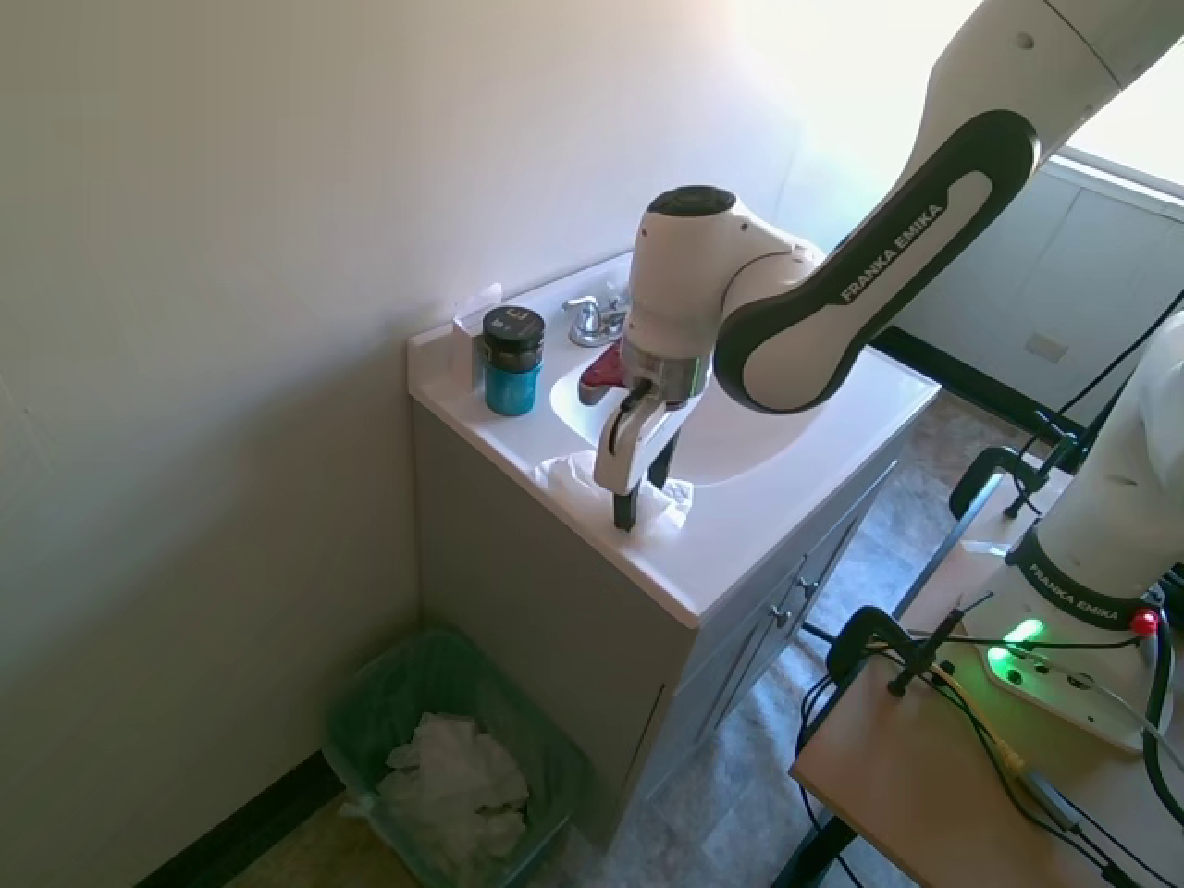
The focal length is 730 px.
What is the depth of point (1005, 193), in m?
0.463
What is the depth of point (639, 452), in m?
0.657
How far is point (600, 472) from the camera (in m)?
0.665
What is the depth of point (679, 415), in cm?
74.2
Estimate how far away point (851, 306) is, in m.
0.505
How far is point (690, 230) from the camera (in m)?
0.569
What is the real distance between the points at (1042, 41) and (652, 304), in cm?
30.7
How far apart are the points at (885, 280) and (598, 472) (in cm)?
29.3
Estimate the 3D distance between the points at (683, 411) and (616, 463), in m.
0.133
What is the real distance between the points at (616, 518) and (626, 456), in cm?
13.8
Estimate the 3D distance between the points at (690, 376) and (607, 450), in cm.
10.0
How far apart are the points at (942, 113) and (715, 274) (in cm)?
19.1
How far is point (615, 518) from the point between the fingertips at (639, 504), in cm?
5.0
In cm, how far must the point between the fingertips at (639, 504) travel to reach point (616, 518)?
5.1
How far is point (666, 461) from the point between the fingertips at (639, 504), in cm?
5.6
